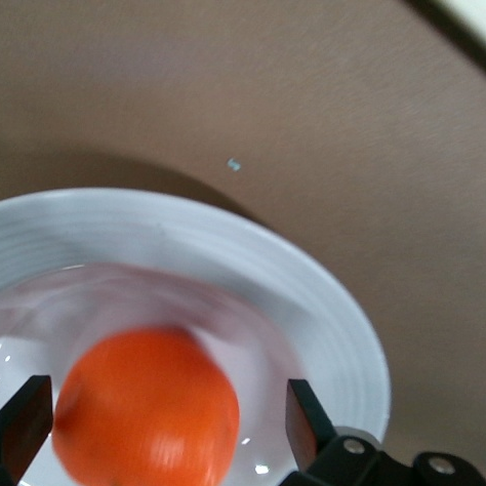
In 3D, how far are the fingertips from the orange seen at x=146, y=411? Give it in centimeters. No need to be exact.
3 cm

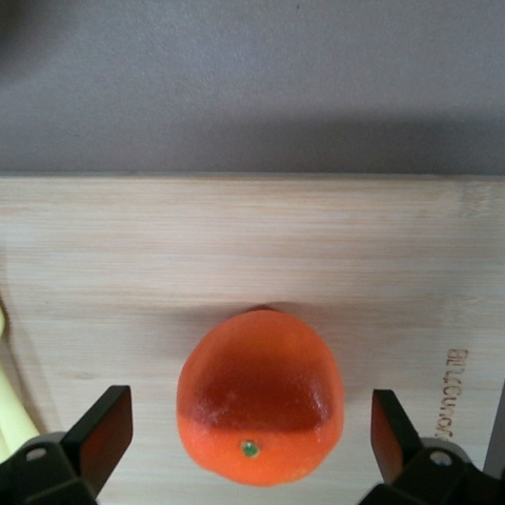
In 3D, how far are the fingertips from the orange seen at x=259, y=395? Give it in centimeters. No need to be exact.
1 cm

